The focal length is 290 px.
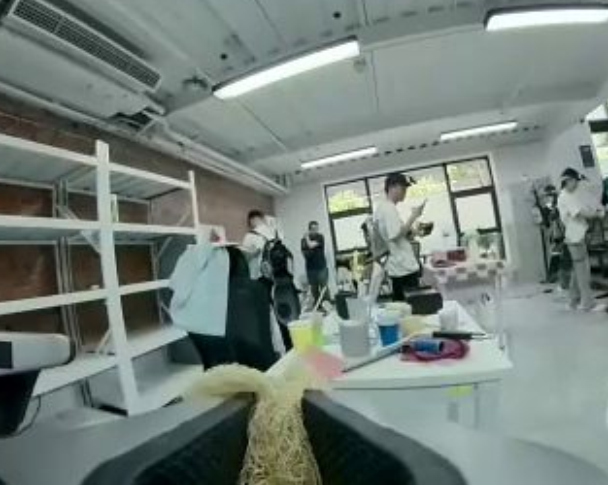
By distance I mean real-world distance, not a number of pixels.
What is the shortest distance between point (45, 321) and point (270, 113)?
319.3 cm

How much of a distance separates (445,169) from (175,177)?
4383 millimetres

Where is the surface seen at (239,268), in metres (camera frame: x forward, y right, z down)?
(1.185, -0.264, 0.109)

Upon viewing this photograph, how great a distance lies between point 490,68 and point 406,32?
1.527 m

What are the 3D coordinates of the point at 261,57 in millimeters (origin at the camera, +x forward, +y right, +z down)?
(2393, -369, -1693)

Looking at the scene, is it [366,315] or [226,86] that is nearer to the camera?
[366,315]

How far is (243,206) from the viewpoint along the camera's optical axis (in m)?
4.721

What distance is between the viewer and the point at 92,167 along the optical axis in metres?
1.650

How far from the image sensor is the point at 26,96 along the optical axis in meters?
1.492

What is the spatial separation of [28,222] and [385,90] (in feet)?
11.830

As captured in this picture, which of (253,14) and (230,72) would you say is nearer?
(253,14)

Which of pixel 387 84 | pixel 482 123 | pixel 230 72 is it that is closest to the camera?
pixel 230 72

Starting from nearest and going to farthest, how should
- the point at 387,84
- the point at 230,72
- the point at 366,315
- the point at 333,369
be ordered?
the point at 333,369
the point at 366,315
the point at 230,72
the point at 387,84

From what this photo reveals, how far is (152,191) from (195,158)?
1.069 metres

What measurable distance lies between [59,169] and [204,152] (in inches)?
74.83

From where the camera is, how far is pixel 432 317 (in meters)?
1.008

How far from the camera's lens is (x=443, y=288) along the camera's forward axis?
7.784 feet

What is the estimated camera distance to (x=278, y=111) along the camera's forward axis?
3456 mm

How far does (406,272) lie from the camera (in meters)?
2.377

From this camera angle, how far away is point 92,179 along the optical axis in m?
1.878

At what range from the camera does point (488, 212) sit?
4706 mm

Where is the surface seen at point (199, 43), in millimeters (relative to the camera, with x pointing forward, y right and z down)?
(2043, -836, -1641)

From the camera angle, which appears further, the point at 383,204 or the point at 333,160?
the point at 333,160
